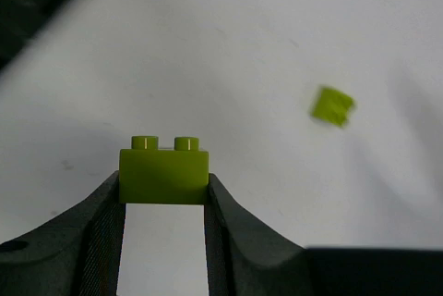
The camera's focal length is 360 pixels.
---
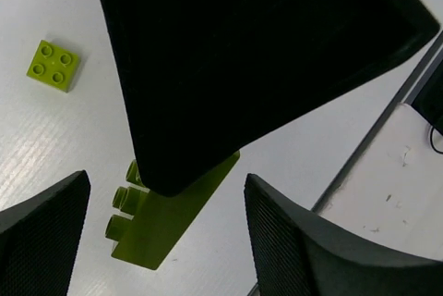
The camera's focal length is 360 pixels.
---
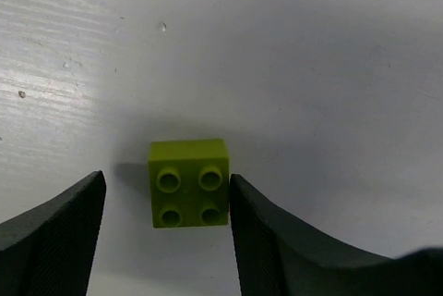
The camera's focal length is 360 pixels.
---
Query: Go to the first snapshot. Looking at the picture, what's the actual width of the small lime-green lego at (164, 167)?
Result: 2.0 centimeters.
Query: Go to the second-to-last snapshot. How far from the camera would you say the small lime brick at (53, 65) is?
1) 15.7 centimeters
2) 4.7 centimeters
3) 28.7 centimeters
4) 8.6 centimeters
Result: 3
